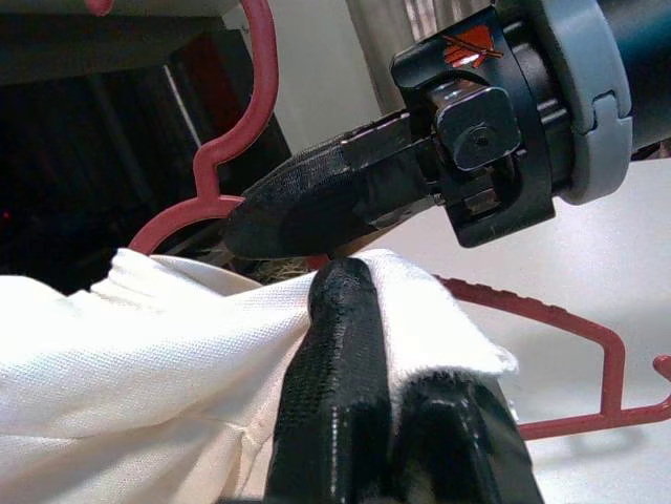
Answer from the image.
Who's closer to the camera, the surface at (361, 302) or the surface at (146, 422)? the surface at (361, 302)
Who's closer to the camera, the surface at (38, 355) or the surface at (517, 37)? the surface at (38, 355)
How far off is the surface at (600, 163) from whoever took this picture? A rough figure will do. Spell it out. one hundred seven millimetres
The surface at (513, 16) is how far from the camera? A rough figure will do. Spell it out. one hundred five millimetres
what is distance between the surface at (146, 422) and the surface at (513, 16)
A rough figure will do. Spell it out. one hundred thirty-one millimetres
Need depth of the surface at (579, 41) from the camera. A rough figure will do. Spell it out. ninety-five millimetres
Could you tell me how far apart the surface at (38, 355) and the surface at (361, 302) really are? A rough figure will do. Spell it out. sixty-five millimetres
